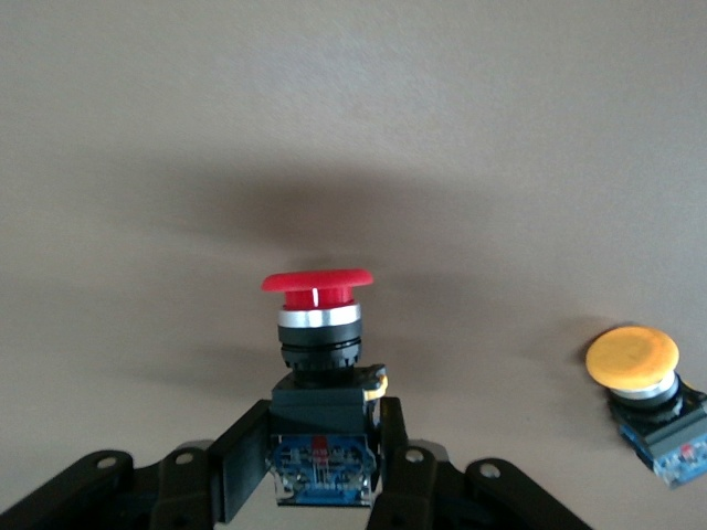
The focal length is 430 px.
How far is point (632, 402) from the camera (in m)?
0.205
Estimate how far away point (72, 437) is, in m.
0.223
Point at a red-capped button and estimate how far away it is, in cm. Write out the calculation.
Location: (310, 289)
Edge pixels: (316, 270), (318, 308)
Size in the image = √((318 - 316)² + (308 - 270)²) = 38 px
Actual size ≈ 1.3 cm
Depth = focal length · actual size / size in the image = 430 · 1.3 / 38 = 14.7 cm
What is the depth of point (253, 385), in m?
0.219
